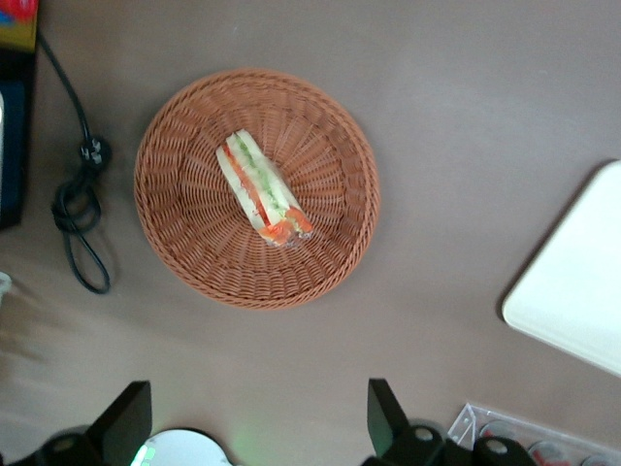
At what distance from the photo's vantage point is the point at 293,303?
0.50 meters

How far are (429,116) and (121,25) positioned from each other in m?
0.39

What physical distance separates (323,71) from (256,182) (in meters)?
0.16

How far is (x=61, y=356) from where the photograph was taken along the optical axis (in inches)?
22.80

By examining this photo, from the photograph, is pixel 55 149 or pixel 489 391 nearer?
pixel 55 149

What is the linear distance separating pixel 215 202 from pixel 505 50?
404 millimetres

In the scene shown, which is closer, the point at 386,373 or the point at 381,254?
the point at 381,254

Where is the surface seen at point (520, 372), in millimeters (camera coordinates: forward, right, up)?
(584, 324, -210)

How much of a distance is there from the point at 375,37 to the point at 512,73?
0.17 metres

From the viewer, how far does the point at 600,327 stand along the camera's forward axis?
1.832 ft

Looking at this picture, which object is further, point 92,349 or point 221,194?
point 92,349

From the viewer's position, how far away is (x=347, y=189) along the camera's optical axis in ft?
1.60

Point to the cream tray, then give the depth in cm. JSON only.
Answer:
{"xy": [583, 282], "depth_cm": 53.6}

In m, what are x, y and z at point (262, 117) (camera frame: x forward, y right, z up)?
(0.462, -0.062, 0.147)

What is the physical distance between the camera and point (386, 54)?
453 millimetres

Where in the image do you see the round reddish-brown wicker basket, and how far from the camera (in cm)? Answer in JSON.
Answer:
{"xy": [184, 194], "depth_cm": 49.1}

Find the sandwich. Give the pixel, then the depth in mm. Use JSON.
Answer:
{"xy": [262, 189], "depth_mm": 432}

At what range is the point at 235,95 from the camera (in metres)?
0.44

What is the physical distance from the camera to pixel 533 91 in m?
0.46

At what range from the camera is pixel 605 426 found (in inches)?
24.11
